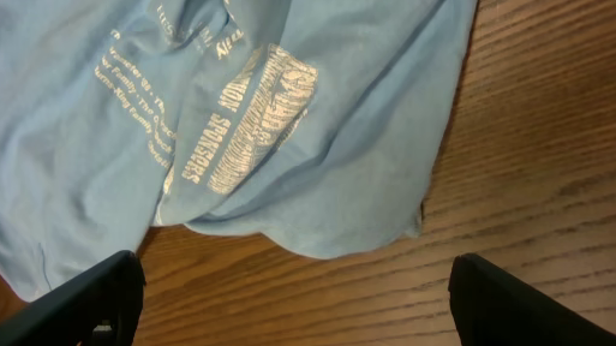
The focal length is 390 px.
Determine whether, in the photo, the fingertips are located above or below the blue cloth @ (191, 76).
below
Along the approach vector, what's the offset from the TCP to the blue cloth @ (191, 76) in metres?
0.150 meters
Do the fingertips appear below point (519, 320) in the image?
no
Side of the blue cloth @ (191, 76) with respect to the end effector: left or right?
left
